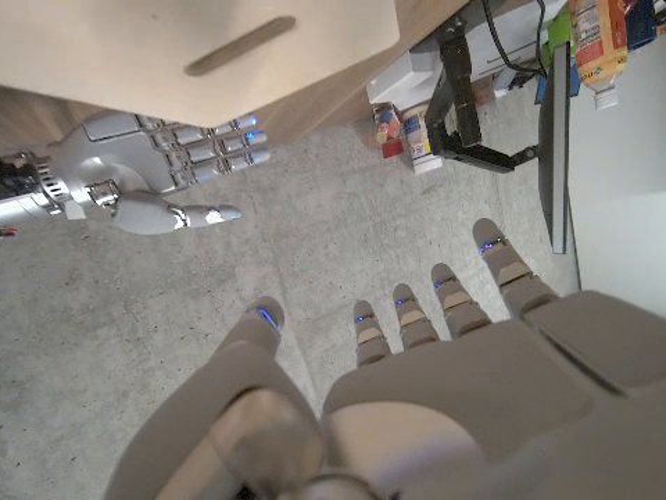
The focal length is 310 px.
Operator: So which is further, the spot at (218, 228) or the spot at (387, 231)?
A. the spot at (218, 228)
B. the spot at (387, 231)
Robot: B
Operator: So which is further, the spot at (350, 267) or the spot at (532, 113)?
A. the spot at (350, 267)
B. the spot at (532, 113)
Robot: B
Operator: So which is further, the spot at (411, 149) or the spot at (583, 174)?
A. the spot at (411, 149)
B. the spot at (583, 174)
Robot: B
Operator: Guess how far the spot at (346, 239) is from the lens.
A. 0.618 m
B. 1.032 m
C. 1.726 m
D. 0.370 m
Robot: B
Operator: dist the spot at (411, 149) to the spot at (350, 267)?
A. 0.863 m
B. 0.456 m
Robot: B
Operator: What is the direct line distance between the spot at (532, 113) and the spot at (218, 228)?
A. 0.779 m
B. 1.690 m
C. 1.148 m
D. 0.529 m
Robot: B
